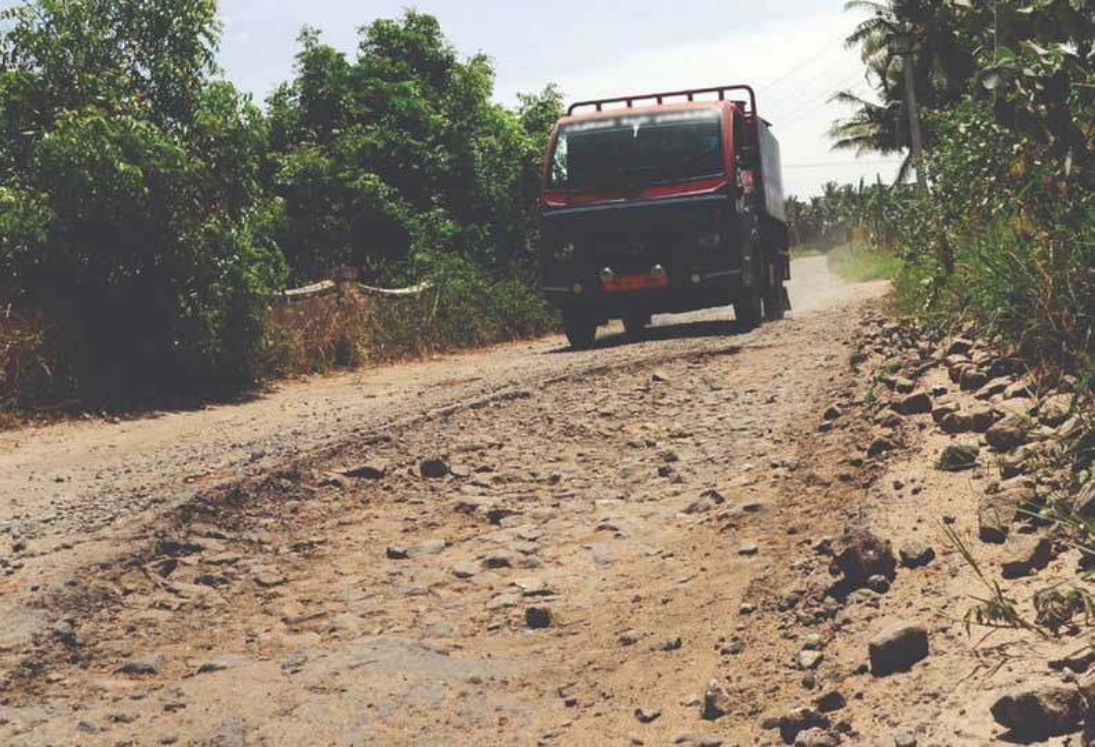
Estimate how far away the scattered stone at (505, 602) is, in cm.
436.7
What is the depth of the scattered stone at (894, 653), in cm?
287.7
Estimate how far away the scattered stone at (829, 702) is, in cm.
286.6
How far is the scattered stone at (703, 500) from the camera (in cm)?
525.0
